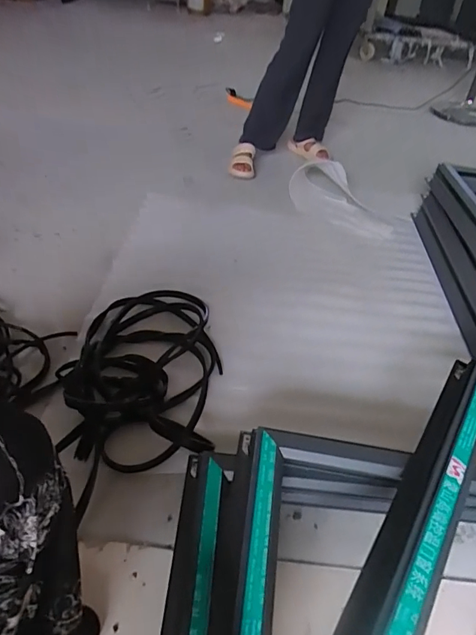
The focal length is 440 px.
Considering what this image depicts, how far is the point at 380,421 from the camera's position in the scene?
0.877 meters

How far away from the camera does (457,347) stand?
115.3cm

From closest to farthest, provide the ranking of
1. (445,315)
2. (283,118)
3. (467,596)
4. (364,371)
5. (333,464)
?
(333,464) < (467,596) < (364,371) < (445,315) < (283,118)

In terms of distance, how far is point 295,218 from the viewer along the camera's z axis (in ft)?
4.926

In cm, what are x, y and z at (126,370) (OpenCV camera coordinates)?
(-24.2, 11.4, 95.0)

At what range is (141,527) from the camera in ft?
2.376

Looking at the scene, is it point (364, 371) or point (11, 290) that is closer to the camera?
point (364, 371)

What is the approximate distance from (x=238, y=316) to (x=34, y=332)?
1.617 feet

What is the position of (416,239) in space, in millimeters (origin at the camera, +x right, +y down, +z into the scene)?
(626, -272, 1530)

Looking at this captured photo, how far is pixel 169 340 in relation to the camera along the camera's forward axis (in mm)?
1029

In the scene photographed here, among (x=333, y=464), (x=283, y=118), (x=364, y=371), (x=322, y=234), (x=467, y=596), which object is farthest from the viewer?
(x=283, y=118)

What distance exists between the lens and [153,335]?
103.3cm

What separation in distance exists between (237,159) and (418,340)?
3.388ft

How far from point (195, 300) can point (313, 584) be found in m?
0.691

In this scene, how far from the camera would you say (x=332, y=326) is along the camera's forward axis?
1122 millimetres

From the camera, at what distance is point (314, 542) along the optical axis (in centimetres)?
73.0

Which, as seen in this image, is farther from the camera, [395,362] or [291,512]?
[395,362]

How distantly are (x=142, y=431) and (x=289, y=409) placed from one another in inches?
11.62

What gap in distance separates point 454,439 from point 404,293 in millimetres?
722

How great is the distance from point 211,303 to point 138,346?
0.241 meters

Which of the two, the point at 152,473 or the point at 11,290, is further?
the point at 11,290

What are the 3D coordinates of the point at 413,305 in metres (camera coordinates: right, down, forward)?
(0.495, -0.035, 1.231)

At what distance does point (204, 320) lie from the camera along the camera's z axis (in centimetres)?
106.3
